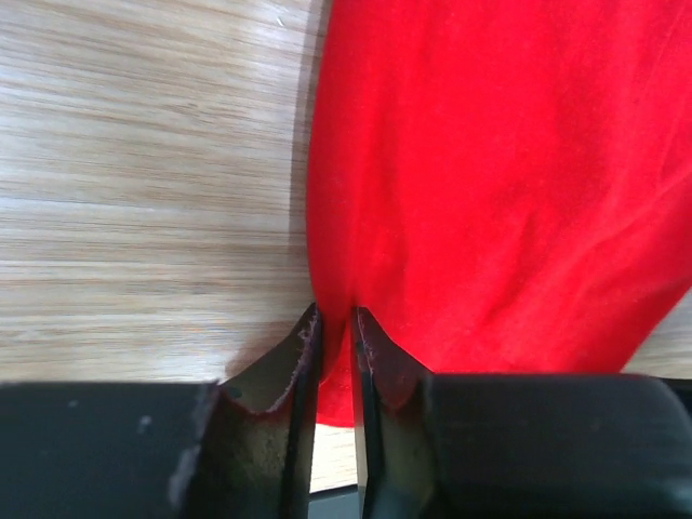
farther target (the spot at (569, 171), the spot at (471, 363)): The spot at (471, 363).
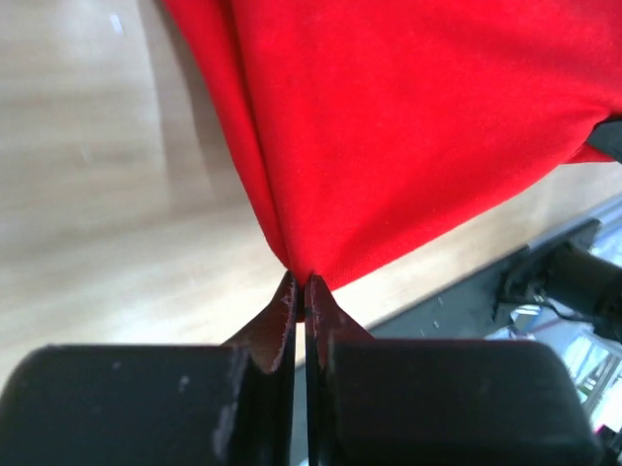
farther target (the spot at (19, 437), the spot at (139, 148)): The spot at (139, 148).
